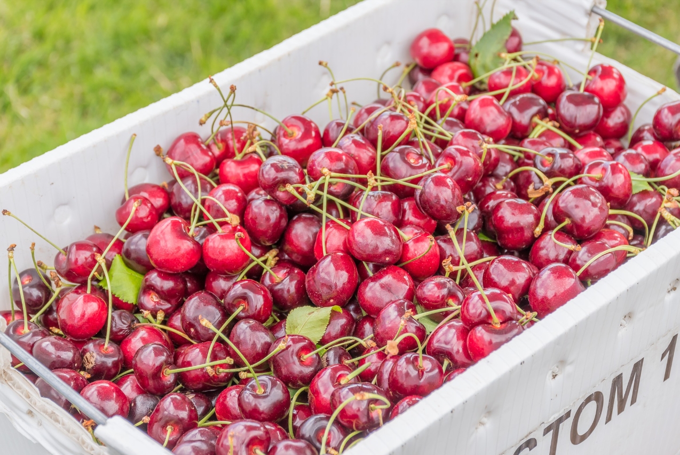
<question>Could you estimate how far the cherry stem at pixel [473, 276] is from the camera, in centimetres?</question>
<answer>About 46.2 cm.</answer>
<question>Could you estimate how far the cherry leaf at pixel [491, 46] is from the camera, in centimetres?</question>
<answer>About 65.3 cm.</answer>
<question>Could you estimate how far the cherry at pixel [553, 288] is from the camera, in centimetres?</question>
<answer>About 48.0 cm.</answer>
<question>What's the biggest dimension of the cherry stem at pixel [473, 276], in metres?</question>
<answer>About 0.046 m.</answer>
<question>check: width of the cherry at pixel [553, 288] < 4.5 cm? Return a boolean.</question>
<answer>True</answer>
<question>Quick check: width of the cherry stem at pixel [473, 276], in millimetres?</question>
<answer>About 2 mm.</answer>
